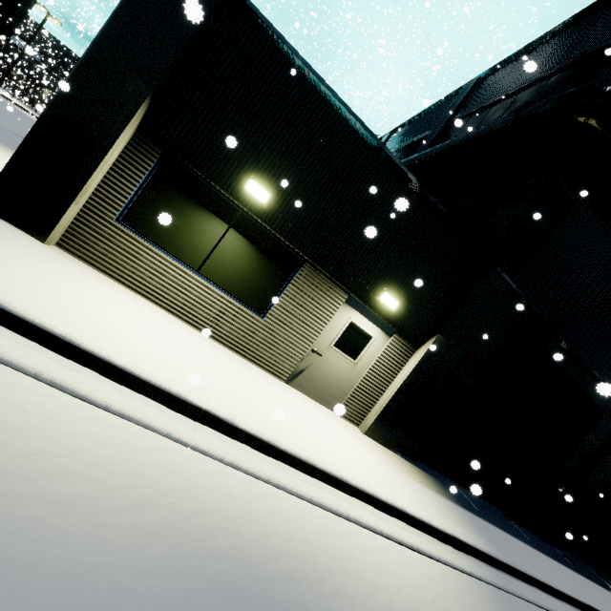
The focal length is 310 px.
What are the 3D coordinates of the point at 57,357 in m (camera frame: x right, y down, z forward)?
(-2.46, 0.52, 3.04)

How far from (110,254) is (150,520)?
4409 millimetres

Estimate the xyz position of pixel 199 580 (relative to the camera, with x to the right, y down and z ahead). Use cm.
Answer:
(-74, 191, 212)

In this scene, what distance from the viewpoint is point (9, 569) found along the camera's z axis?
5.13ft

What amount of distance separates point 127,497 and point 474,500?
9.45m

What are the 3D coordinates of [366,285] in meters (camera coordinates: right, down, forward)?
(1.30, -0.42, 6.54)

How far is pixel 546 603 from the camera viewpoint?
5.77 m

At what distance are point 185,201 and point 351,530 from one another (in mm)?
5640

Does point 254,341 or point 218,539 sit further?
point 254,341

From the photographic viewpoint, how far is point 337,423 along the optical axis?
651 cm

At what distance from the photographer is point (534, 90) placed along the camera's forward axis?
34.2ft

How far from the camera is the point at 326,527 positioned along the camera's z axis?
3.56 metres

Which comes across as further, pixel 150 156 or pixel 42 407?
pixel 150 156

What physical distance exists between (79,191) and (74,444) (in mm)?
4046

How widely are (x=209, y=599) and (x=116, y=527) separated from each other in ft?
2.60

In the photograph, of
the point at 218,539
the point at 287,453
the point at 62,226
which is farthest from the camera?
the point at 62,226

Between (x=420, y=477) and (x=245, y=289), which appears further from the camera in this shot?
(x=420, y=477)

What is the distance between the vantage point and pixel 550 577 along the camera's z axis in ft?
21.8

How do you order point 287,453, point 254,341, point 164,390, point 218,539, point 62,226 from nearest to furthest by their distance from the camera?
1. point 218,539
2. point 164,390
3. point 287,453
4. point 62,226
5. point 254,341

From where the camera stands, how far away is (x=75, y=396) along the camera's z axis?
283 centimetres

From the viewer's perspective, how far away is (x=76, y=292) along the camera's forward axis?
4.04 metres

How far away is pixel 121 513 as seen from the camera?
2188mm

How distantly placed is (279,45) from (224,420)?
19.4 feet
